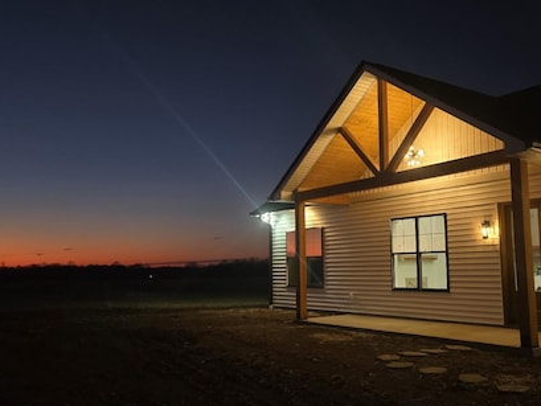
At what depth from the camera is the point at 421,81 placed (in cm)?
1129

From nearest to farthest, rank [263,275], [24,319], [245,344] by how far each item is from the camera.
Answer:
[245,344]
[24,319]
[263,275]

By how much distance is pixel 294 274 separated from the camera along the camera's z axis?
1662cm

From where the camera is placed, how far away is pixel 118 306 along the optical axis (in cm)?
2115

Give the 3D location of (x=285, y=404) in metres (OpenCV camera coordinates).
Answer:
(0.16, 2.14, 6.13)

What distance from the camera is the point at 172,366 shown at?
27.7 ft

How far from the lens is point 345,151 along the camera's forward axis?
1376 cm

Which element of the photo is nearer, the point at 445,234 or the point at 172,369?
the point at 172,369

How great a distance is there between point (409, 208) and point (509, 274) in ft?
9.46

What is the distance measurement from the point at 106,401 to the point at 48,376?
6.58 feet

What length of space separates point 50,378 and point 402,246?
8267mm

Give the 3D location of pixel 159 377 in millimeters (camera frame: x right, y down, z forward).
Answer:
(-1467, 2321, 7779)

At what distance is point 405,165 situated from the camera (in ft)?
41.5

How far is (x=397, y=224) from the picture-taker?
532 inches

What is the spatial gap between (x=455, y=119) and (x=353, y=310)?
5593 millimetres

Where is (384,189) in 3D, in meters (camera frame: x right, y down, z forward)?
(2.69, -0.31, 13.46)

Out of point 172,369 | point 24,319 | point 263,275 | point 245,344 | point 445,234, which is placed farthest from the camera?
point 263,275

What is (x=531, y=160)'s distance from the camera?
8922 mm

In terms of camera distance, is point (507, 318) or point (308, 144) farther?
point (308, 144)

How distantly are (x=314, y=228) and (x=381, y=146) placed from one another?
17.0 feet

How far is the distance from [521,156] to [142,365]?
652cm

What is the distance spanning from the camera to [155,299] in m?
25.0

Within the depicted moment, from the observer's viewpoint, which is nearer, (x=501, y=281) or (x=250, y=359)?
(x=250, y=359)
